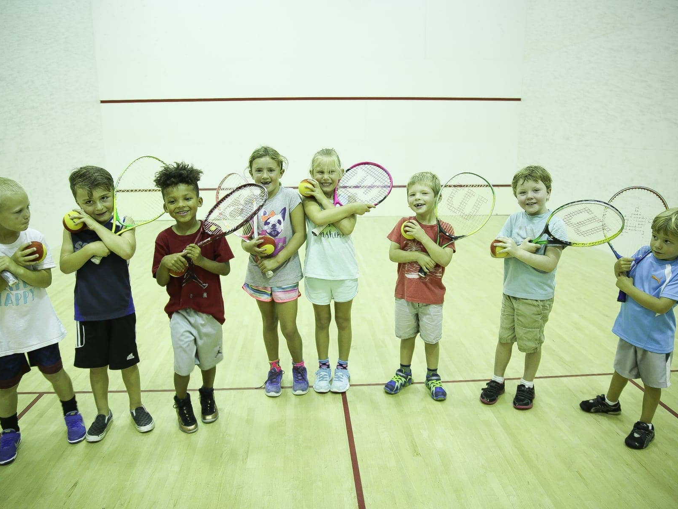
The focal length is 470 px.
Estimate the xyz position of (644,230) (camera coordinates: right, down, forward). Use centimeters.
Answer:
(248, -19, 386)

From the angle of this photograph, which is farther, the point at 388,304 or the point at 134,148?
the point at 134,148

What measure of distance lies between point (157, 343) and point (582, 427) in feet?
6.72

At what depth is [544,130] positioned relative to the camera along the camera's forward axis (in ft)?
17.4

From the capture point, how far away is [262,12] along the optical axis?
5336 millimetres

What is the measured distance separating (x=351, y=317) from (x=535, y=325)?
1.29 m

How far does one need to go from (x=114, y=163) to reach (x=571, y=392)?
5355 mm

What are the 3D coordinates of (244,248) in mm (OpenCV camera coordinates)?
(-347, -23, 1728)

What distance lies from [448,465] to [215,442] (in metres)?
0.83

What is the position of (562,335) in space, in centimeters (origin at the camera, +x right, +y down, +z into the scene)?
(124, 45, 263)

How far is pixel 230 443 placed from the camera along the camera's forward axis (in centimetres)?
170

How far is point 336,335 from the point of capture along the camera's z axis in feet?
8.51

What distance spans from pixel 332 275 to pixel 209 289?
0.48 metres

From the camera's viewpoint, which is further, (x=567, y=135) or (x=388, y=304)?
(x=567, y=135)

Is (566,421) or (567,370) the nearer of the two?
(566,421)

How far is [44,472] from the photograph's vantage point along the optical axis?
5.10ft

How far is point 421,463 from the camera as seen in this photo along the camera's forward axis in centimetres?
160

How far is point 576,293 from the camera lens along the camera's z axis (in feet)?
10.8

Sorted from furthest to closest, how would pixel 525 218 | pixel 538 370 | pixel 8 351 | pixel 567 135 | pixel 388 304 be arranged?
pixel 567 135 > pixel 388 304 > pixel 538 370 > pixel 525 218 > pixel 8 351

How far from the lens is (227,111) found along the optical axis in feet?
18.1

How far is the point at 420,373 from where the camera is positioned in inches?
86.2

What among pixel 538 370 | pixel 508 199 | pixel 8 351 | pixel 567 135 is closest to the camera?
pixel 8 351

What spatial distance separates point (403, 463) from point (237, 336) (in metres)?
1.32
